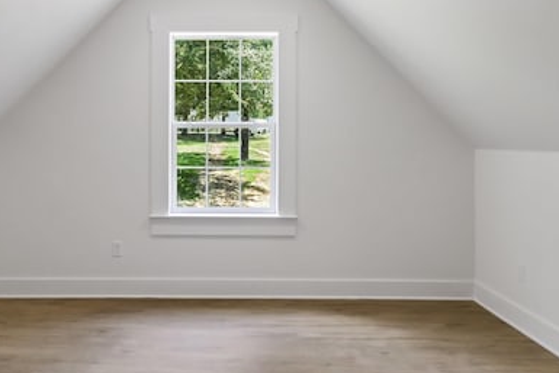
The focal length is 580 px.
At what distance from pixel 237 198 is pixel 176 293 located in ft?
2.90

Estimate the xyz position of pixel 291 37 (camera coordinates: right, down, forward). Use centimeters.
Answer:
(9, -116, 441)

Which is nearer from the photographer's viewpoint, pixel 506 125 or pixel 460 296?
pixel 506 125

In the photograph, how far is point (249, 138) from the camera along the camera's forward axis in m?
4.57

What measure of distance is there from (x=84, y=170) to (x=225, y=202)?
1.13m

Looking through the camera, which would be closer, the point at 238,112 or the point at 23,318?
the point at 23,318

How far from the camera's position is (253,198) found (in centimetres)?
461

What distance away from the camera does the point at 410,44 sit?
3741mm

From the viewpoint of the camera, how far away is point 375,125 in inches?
177

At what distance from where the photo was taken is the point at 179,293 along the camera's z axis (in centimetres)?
446

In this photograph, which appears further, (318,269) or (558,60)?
(318,269)

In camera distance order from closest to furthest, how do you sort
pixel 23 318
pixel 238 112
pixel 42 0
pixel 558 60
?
pixel 558 60 → pixel 42 0 → pixel 23 318 → pixel 238 112

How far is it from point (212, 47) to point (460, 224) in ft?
7.82

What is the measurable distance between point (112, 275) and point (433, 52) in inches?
112

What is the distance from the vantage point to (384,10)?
361 cm

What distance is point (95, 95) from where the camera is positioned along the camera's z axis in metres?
4.34

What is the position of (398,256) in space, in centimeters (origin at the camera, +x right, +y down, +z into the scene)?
(91, 53, 456)

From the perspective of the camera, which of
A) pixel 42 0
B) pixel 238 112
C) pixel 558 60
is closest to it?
pixel 558 60

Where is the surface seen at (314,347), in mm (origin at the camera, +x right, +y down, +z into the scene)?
(199, 939, 3442)

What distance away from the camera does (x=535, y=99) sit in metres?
3.06

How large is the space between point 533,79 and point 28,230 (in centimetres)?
361

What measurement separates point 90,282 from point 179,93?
163 centimetres

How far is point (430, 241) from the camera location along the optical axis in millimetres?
4573
